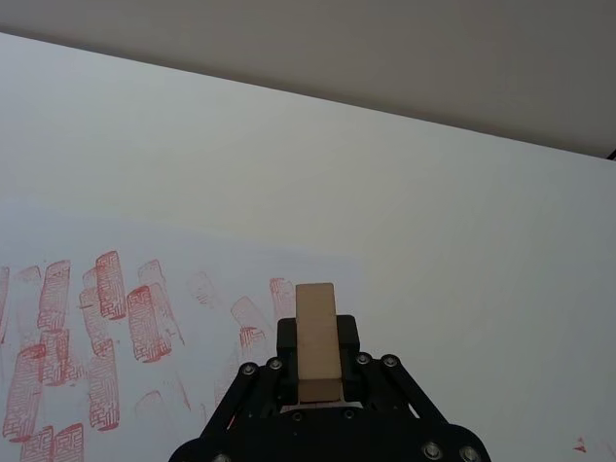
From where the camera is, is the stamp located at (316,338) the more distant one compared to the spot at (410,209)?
no

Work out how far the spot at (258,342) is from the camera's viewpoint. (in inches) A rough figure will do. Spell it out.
eight inches

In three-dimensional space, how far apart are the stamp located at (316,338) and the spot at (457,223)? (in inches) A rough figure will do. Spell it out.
five inches

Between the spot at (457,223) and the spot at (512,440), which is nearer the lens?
the spot at (512,440)

